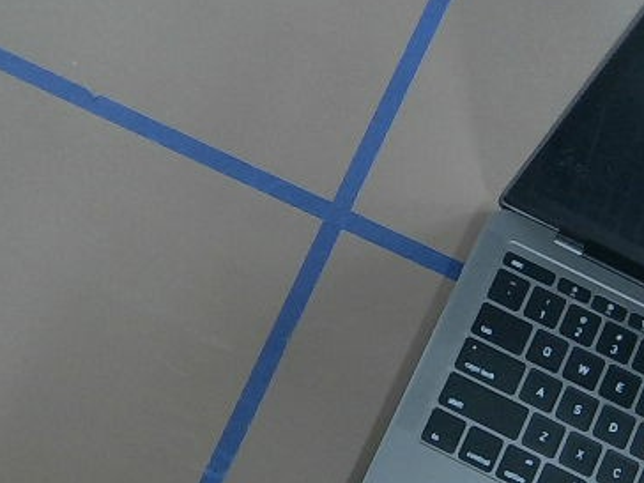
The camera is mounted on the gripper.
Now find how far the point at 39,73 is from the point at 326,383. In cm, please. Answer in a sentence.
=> I get 20.9 centimeters.
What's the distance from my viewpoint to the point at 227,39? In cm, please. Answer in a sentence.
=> Its depth is about 42.3 centimeters.
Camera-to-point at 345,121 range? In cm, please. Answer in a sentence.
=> The depth is 41.8 centimeters.
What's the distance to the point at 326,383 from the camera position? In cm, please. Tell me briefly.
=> Looks like 39.1 centimeters.
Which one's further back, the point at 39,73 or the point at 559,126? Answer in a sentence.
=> It would be the point at 39,73.
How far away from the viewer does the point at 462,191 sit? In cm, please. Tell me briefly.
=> Estimated at 41.4 centimeters.
